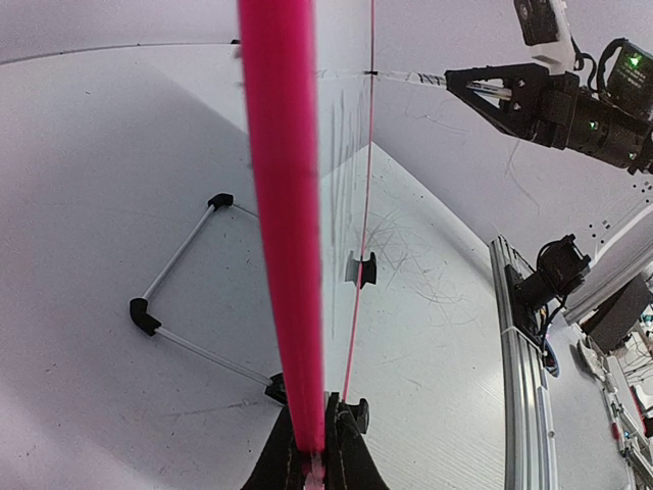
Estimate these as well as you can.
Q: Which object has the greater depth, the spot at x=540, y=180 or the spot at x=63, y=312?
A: The spot at x=540, y=180 is more distant.
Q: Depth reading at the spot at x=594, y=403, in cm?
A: Its depth is about 51cm.
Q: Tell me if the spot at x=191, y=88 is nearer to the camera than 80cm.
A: yes
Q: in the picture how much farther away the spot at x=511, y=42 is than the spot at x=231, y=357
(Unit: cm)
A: Around 31cm, I think.
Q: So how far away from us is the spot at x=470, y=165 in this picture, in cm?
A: Depth: 67cm.
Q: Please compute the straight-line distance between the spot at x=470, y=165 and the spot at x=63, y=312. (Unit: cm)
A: It comes to 71cm.
